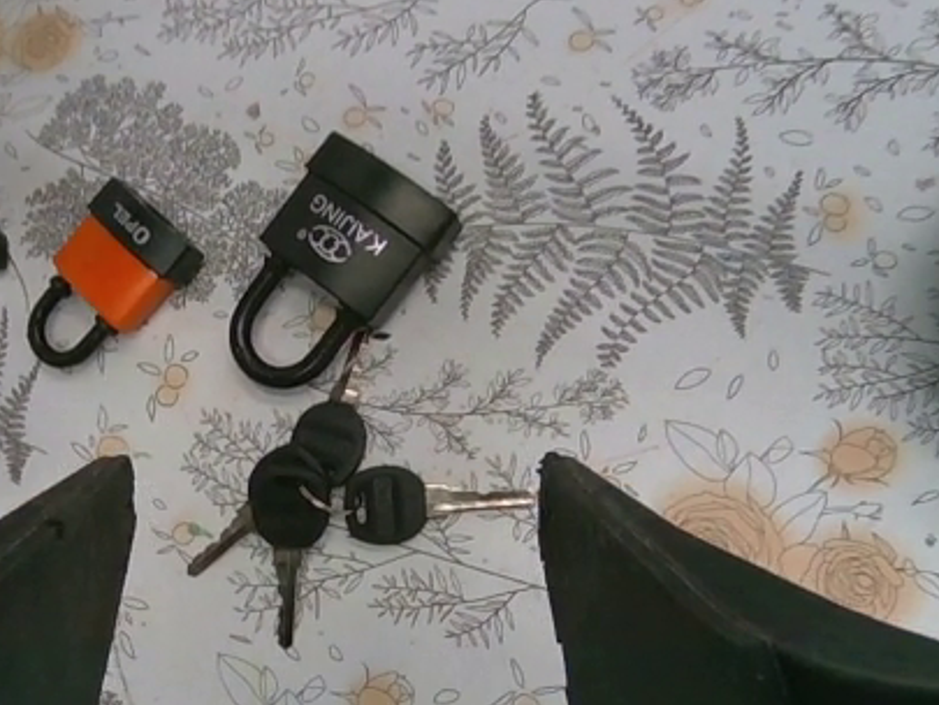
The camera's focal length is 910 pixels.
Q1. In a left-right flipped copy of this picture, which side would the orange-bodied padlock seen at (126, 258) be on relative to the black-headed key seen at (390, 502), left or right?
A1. right

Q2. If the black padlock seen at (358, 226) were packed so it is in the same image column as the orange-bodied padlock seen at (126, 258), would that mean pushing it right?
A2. no

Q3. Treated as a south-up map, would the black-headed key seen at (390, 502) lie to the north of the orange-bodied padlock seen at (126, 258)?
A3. yes

